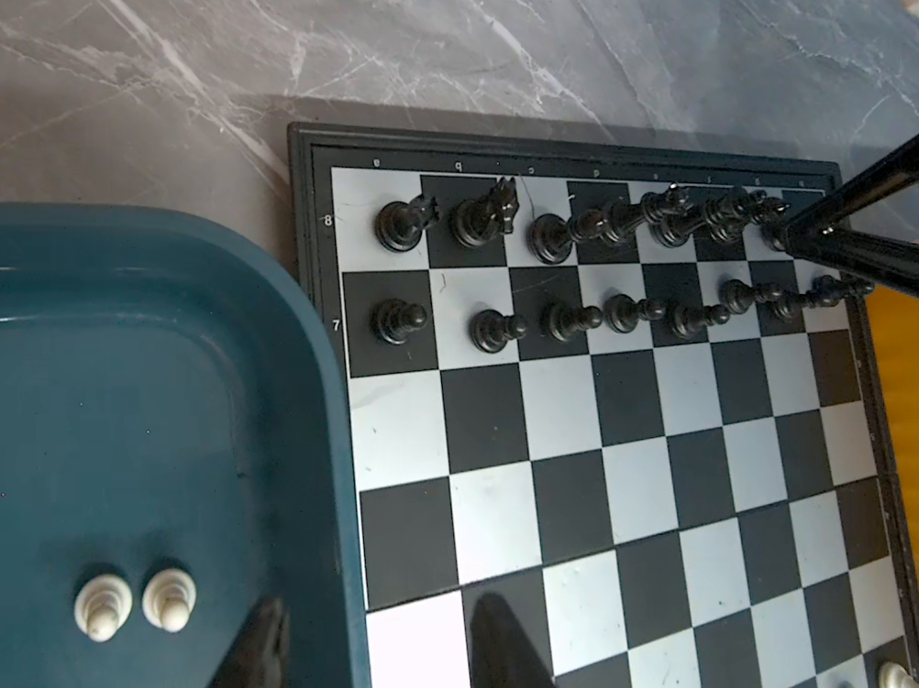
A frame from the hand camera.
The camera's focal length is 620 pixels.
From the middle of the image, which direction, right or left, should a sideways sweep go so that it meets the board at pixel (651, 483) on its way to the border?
right
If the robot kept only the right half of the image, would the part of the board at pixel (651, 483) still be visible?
yes
